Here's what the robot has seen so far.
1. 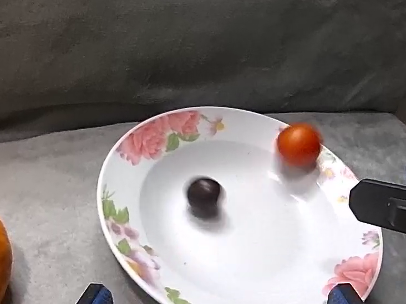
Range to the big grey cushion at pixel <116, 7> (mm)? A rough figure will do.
about 192 mm
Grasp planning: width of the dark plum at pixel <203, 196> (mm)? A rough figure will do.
about 21 mm
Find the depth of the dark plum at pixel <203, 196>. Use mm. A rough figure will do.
about 206 mm
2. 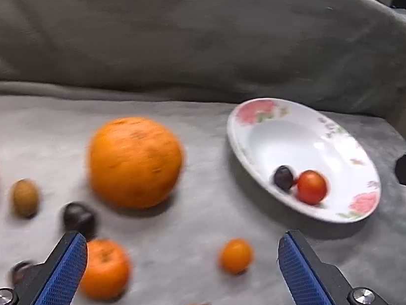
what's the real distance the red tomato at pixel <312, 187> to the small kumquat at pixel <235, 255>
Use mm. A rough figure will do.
about 110 mm
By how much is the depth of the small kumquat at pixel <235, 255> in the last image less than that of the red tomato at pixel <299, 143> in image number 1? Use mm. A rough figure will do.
31 mm
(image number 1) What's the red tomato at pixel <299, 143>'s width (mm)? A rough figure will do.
about 33 mm
